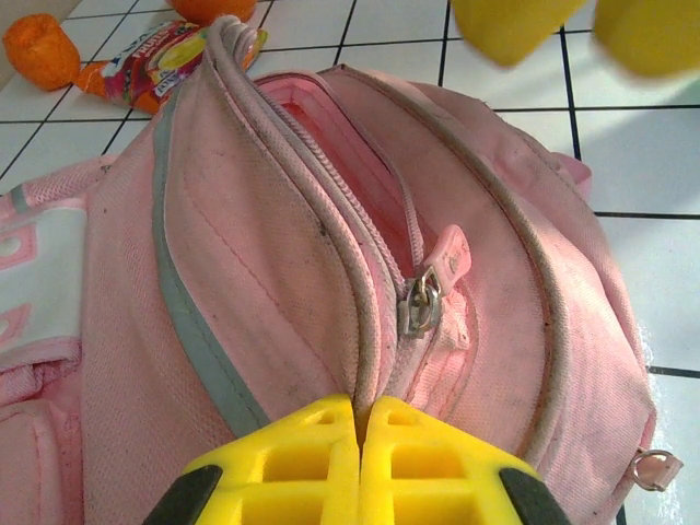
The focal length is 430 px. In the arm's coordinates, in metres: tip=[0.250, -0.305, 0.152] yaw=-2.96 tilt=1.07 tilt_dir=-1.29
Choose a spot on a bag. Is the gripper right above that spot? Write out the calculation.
Bag: at (304, 237)
Spot straight below the gripper: (354, 422)
Gap right in the image ≈ -0.007 m
Gap up in the image ≈ 0.034 m
Image right, in the arm's axes = (cos(yaw), sin(yaw)) = (cos(-2.96), sin(-2.96)) = (-0.984, -0.181)
Image up, in the arm's axes = (-sin(yaw), cos(yaw)) = (0.181, -0.984)
Move = gap right × image right + gap up × image up = -0.007 × (-0.984, -0.181) + 0.034 × (0.181, -0.984) = (0.013, -0.032) m
Target = tip + move = (0.250, -0.305) + (0.013, -0.032) = (0.263, -0.337) m
Length of the move = √(0.013² + (-0.032)²) = 0.035 m
Lined up (within 0.02 m)? 0.035 ≥ 0.02, so no
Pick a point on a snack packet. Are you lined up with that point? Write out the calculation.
Snack packet: at (139, 77)
Spot straight below the gripper: (354, 422)
Gap right in the image ≈ -0.218 m
Gap up in the image ≈ 0.346 m
Image right, in the arm's axes = (cos(yaw), sin(yaw)) = (cos(-2.96), sin(-2.96)) = (-0.984, -0.181)
Image up, in the arm's axes = (-sin(yaw), cos(yaw)) = (0.181, -0.984)
Move = gap right × image right + gap up × image up = -0.218 × (-0.984, -0.181) + 0.346 × (0.181, -0.984) = (0.277, -0.301) m
Target = tip + move = (0.250, -0.305) + (0.277, -0.301) = (0.527, -0.606) m
Length of the move = √(0.277² + (-0.301)²) = 0.409 m
Lined up (within 0.02 m)? 0.409 ≥ 0.02, so no
